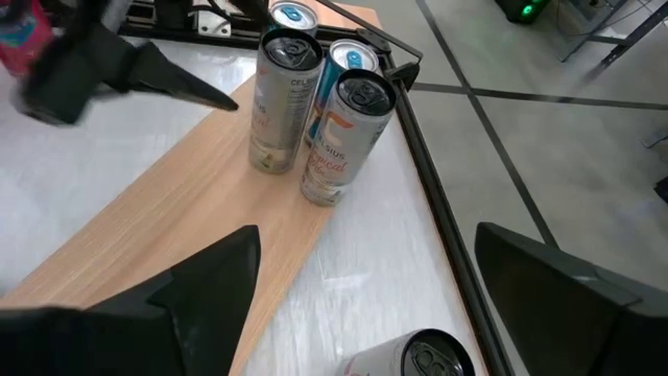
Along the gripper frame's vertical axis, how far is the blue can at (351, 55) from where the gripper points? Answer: 2.4 in up
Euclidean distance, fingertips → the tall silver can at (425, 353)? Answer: 6.8 in
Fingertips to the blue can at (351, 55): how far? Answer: 10.9 in
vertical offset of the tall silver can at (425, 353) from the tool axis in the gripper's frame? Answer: 5.4 in down
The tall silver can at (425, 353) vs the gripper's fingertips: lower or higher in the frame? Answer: lower
